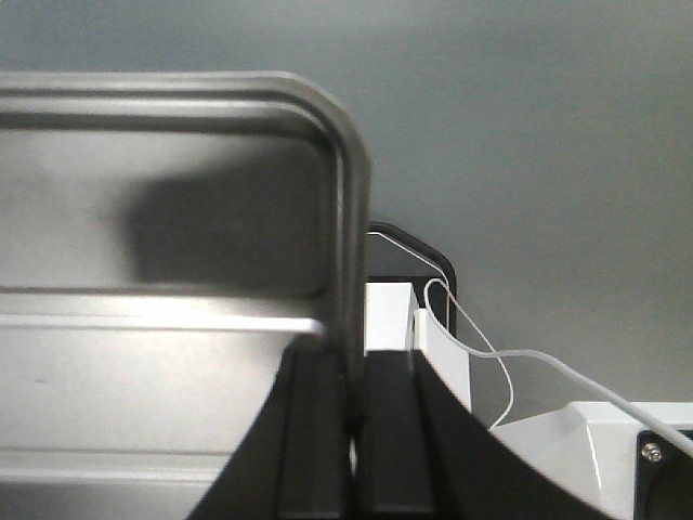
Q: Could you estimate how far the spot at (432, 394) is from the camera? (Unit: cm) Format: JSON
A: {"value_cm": 10.2}
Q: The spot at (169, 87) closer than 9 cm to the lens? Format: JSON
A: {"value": false}
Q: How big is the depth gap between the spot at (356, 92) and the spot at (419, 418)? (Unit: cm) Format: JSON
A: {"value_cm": 87.3}
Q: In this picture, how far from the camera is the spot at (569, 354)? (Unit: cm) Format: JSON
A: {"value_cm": 108.2}
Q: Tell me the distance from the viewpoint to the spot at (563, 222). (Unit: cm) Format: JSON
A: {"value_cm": 101.0}
